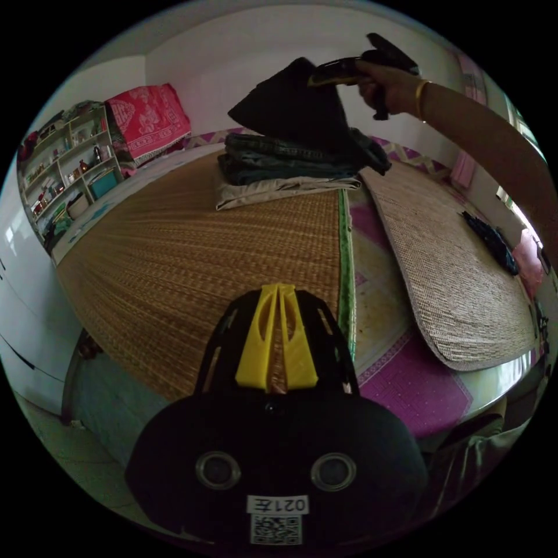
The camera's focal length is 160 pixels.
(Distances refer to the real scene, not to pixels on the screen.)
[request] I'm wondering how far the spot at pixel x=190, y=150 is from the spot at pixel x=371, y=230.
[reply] 94.7 inches
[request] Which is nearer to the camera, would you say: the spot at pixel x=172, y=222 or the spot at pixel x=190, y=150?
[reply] the spot at pixel x=172, y=222
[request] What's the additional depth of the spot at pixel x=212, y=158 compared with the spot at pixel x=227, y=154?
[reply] 17.6 inches
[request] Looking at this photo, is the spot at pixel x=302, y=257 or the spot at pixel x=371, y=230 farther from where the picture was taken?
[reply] the spot at pixel x=371, y=230
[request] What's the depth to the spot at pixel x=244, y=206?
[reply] 14.6 inches
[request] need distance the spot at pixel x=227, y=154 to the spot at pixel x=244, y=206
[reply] 9.4 inches
